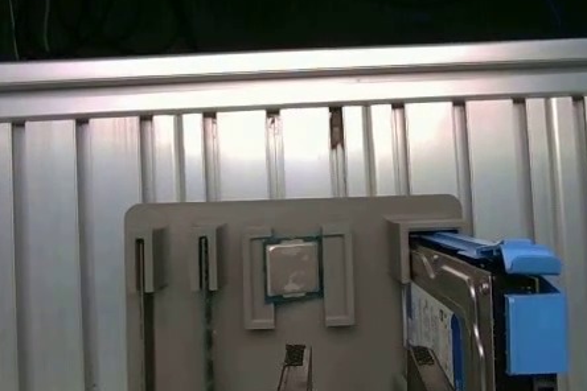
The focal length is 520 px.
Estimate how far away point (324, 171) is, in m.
0.33
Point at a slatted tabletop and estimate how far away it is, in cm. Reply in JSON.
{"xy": [37, 239], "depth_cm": 32.1}
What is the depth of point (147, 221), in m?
0.32
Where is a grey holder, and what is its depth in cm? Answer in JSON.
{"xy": [169, 219], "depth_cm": 31.8}
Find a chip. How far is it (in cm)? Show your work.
Location: (292, 268)
Opposite edges: (292, 239), (292, 297)
Apparent size = 297 - 239 = 58 px
True size: about 3.4 cm
Depth = focal length * true size / apparent size = 520 * 3.4 / 58 = 30.5 cm
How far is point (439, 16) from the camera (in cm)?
117.0
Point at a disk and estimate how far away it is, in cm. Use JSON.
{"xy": [454, 292], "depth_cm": 21.1}
